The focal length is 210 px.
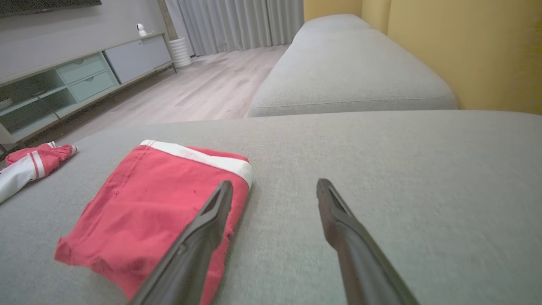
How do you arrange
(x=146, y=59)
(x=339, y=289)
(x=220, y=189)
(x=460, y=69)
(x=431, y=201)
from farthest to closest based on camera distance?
(x=146, y=59)
(x=460, y=69)
(x=431, y=201)
(x=339, y=289)
(x=220, y=189)

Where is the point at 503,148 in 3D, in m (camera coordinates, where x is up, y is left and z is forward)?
(0.007, -0.297, 0.252)

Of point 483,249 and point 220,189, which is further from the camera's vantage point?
point 483,249

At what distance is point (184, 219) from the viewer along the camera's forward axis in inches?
6.70

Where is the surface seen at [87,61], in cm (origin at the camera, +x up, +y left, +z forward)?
(79.9, 160.4, 183.0)

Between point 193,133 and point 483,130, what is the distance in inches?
18.63

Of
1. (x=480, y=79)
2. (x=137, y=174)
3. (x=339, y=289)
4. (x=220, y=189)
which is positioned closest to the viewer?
(x=220, y=189)

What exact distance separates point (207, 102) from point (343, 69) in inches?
52.84

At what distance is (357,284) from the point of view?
5.9cm

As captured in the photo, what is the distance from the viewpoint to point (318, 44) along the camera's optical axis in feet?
3.372

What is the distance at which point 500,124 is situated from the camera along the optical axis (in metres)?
0.301

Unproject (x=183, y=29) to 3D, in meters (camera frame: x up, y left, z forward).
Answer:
(2.056, 1.464, 3.621)

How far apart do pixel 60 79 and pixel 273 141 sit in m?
2.213

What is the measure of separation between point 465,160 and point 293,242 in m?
0.231

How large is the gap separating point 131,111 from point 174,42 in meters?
1.582

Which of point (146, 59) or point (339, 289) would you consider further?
point (146, 59)

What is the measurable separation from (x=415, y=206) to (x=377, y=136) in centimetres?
13.3

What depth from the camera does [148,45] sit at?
2.472 meters

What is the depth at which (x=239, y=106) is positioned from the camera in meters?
1.569

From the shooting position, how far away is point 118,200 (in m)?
0.203

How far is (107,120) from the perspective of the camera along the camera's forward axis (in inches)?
71.08

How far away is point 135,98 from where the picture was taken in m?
2.206

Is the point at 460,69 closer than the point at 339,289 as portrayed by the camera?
No
